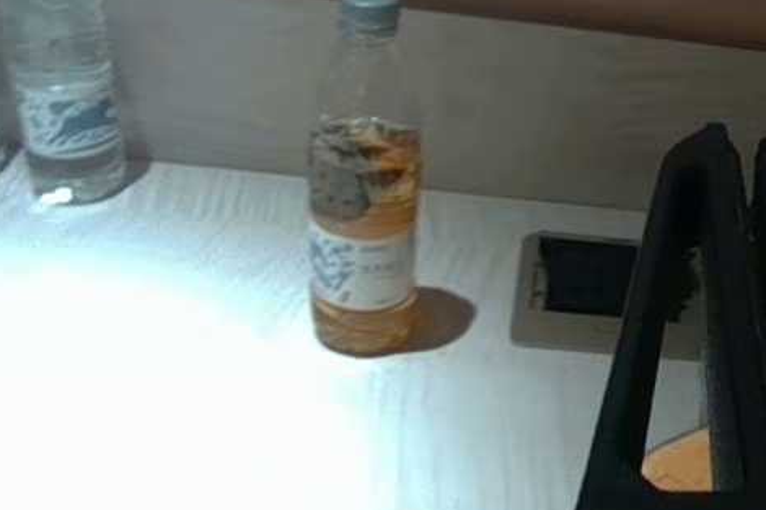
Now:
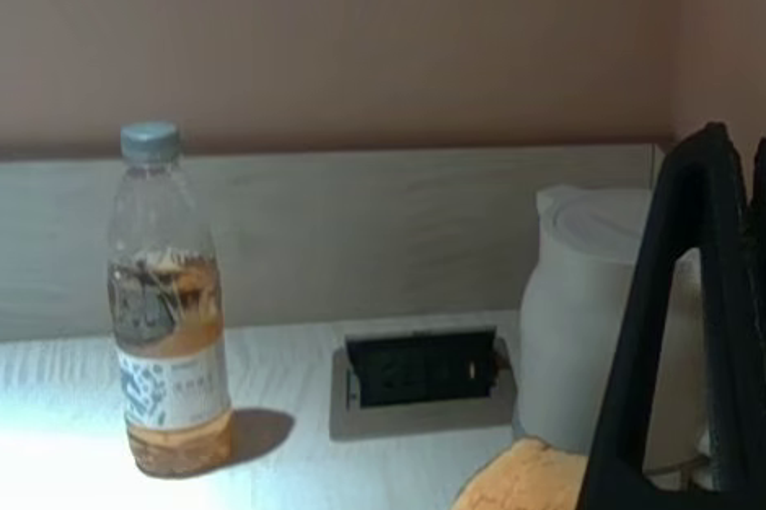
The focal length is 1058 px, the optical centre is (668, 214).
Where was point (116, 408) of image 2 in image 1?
[302, 269]
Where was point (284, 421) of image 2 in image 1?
[466, 309]
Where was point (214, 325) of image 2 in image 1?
[409, 206]
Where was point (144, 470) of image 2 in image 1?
[323, 341]
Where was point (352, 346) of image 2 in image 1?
[544, 242]
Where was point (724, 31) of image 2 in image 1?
out of view
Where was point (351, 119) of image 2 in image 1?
out of view
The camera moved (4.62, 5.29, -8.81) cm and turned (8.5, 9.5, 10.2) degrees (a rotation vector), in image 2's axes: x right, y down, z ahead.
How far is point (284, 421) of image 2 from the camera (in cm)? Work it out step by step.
Same point in image 1: (466, 309)
Lens distortion: small
Without the rotation = (466, 309) rotated by (-8.5, -9.5, -10.2) degrees = (305, 532)
Shift in y = 532 - 421 = 111 px
Pixels from centre = 532 - 214 = 318 px
Depth = (focal length * move down - pixels from centre * move ahead) / shift = (1058 * 5.29 - 318 * (-8.81)) / 111 = (5596.82 - (-2801.58)) / 111 = 8398.4 / 111 = 75.7 cm
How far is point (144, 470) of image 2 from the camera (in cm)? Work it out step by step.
Same point in image 1: (323, 341)
Lens distortion: small
Without the rotation = (323, 341) rotated by (-8.5, -9.5, -10.2) degrees = (147, 602)
Shift in y = 602 - 470 = 132 px
Pixels from centre = 602 - 214 = 388 px
Depth = (focal length * move down - pixels from centre * move ahead) / shift = (1058 * 5.29 - 388 * (-8.81)) / 132 = (5596.82 - (-3418.28)) / 132 = 9015.1 / 132 = 68.3 cm
